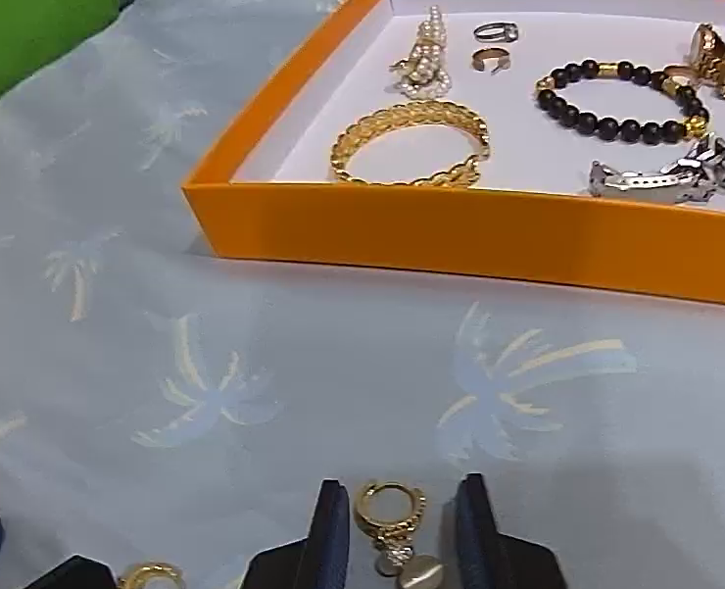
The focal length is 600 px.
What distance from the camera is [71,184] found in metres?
0.28

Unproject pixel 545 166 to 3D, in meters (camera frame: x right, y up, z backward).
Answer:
(0.063, 0.046, -0.202)

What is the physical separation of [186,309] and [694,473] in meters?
0.15

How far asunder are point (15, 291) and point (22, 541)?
0.400ft

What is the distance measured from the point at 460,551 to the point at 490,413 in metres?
0.04

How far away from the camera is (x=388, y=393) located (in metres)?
0.15

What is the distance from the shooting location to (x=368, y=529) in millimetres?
124

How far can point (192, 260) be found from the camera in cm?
20.8

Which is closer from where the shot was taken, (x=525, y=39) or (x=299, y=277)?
(x=299, y=277)

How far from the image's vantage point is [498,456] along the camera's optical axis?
5.15 inches

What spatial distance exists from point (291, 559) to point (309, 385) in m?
0.07

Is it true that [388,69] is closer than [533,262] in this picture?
No

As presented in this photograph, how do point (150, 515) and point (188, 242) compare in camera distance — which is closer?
point (150, 515)

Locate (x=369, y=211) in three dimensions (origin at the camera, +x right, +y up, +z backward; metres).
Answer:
(0.002, 0.023, -0.164)

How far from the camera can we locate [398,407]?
5.77 inches

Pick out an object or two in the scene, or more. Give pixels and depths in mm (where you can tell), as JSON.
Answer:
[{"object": "black bead bracelet", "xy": [615, 102]}, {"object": "silver watch", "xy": [695, 171], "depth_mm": 170}, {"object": "orange tray", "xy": [538, 261], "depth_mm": 157}, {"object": "gold watch", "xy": [724, 70], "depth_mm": 208}, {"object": "gold drop earring", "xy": [395, 540], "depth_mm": 121}, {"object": "blue palm-print sheet", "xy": [597, 399], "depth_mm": 135}]

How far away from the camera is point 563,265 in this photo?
15.5 cm

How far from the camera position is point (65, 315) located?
0.674ft
